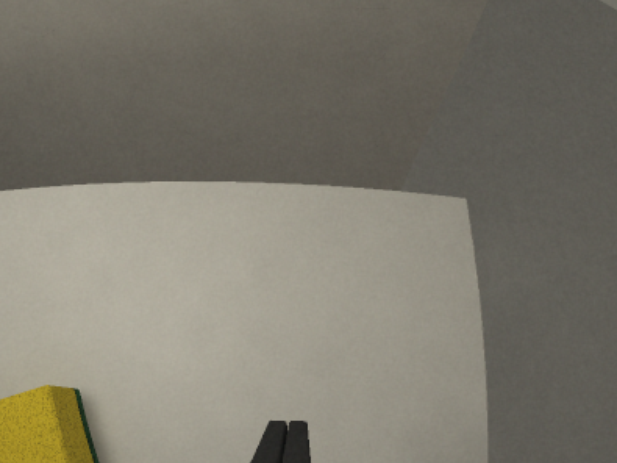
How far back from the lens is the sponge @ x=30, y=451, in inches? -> Roughly 5.9 inches from the viewpoint.
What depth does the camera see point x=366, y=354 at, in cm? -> Roughly 22.2 centimeters from the viewpoint.
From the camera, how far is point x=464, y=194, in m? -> Roughly 1.311 meters from the viewpoint.
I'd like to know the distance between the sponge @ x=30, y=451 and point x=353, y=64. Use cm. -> It comes to 42.1 centimeters.
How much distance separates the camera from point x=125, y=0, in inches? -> It's 10.4 inches away.
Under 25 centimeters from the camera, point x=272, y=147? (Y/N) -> N
